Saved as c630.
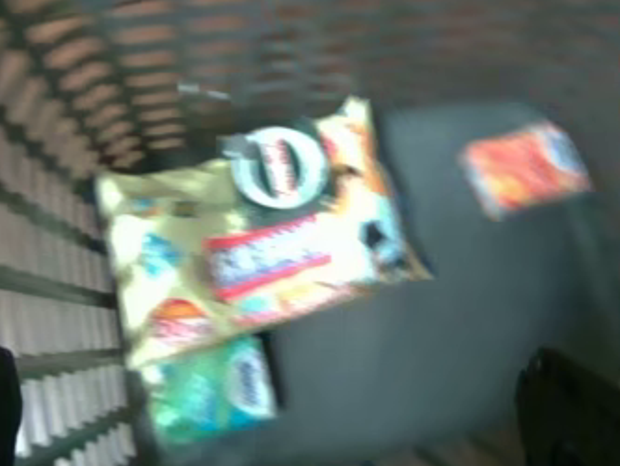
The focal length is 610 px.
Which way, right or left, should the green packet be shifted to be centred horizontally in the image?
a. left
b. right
b.
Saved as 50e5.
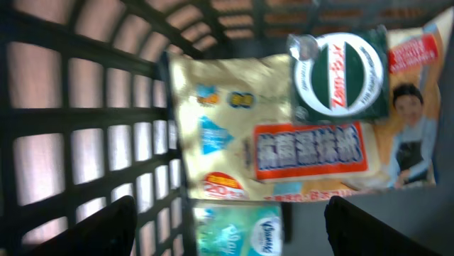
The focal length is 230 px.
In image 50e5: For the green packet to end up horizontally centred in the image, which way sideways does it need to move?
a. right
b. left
b.
